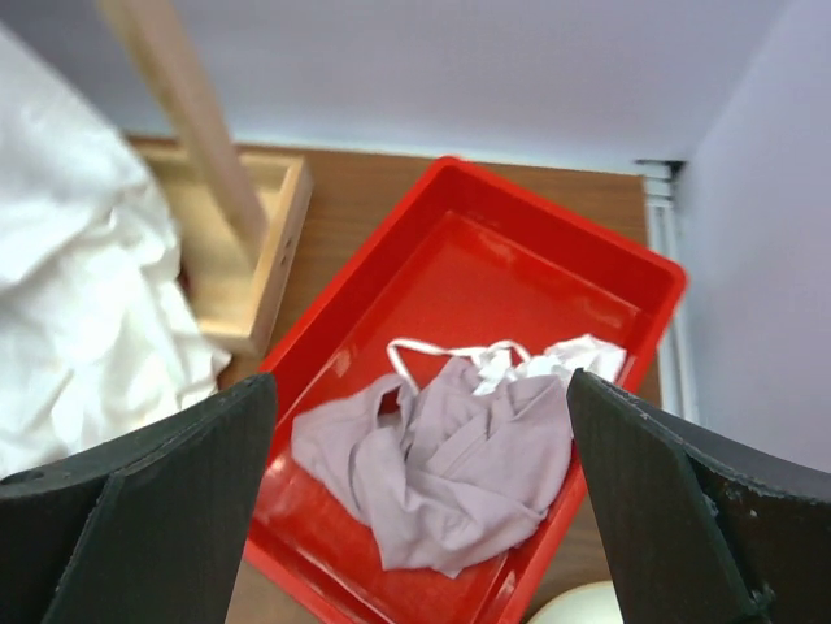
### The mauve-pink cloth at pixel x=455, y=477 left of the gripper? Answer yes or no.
No

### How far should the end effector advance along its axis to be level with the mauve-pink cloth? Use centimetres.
8.8

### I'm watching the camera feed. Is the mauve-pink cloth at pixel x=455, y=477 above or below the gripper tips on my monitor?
Below

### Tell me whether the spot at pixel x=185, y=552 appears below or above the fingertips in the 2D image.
Below

